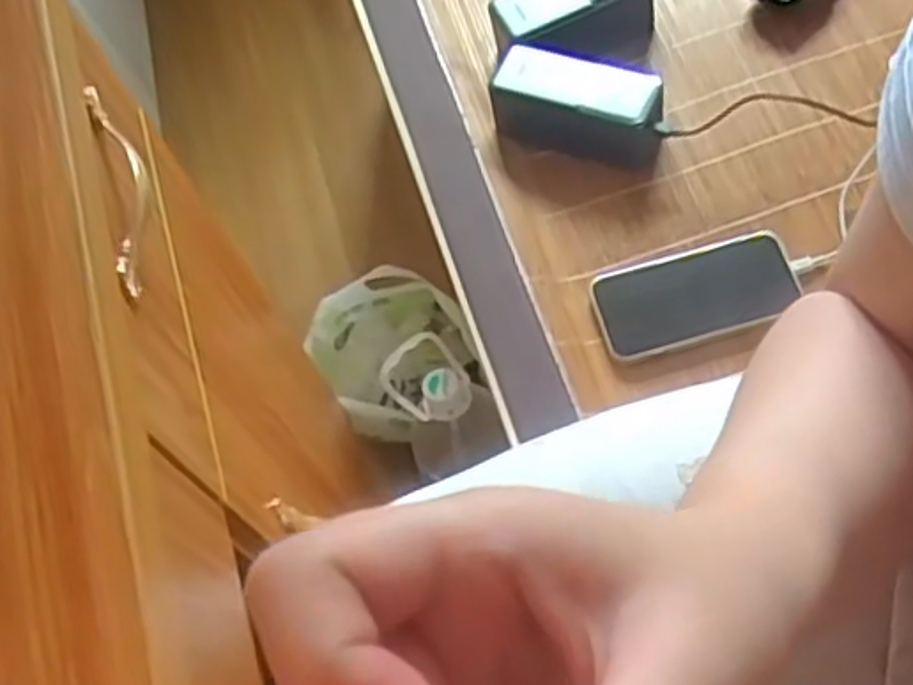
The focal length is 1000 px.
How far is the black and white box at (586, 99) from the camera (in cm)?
78.9
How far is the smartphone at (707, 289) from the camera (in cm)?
73.3
